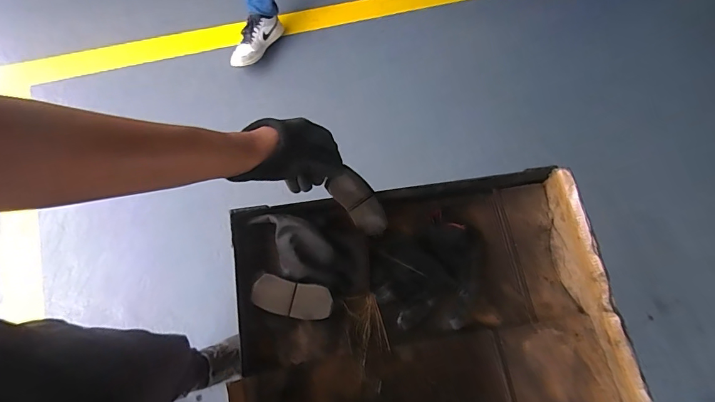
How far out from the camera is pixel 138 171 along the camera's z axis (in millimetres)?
385

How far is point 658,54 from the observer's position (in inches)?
64.76

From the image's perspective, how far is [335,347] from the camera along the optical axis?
0.515 metres

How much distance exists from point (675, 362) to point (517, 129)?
929mm

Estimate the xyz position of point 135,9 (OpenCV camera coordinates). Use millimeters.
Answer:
(-1021, -880, 1880)

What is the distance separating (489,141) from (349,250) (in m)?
1.234

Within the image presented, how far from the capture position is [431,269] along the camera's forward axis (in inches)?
21.16

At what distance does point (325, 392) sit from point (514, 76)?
4.978 ft

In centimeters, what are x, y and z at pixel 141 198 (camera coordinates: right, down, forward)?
(-68.8, -0.7, 129.9)

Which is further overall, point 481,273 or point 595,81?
point 595,81

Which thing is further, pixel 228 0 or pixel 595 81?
pixel 228 0

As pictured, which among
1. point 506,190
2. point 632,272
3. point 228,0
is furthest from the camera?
point 228,0

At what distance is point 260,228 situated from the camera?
1.819 ft

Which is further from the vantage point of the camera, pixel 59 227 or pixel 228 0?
pixel 228 0

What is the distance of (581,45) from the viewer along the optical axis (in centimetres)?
166.1

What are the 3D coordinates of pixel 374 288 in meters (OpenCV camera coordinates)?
(0.023, 0.115, 0.539)

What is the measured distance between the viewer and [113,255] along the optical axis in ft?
4.240

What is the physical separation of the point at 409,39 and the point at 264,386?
147.0cm

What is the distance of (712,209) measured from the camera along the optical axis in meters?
1.566

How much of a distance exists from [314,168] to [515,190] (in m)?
0.314

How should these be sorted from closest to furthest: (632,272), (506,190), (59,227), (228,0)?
1. (506,190)
2. (59,227)
3. (632,272)
4. (228,0)

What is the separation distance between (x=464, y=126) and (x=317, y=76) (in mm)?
618

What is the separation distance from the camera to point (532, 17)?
166.1 cm
